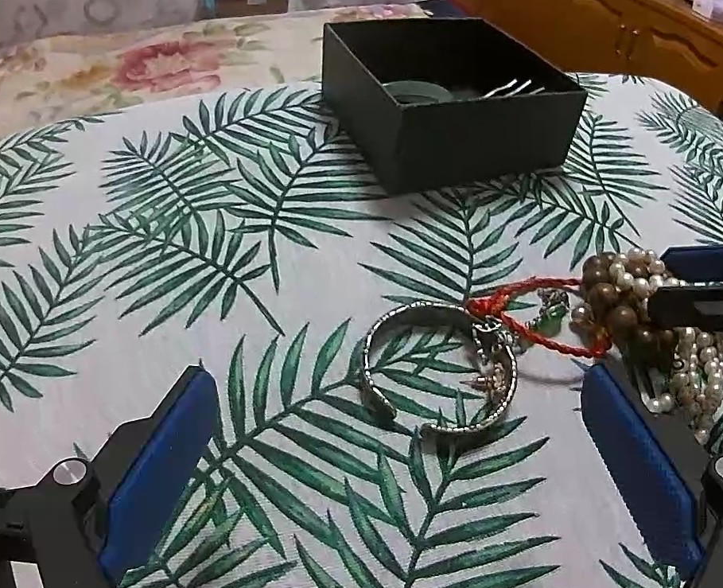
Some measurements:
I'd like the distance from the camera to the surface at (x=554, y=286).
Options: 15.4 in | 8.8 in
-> 8.8 in
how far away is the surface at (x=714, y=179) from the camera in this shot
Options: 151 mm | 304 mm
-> 304 mm
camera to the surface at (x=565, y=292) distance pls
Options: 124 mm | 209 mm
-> 209 mm
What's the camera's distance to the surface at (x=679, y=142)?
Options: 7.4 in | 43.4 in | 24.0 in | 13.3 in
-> 13.3 in
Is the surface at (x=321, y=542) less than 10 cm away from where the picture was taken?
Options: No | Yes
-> No
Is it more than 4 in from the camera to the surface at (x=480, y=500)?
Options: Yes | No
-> Yes
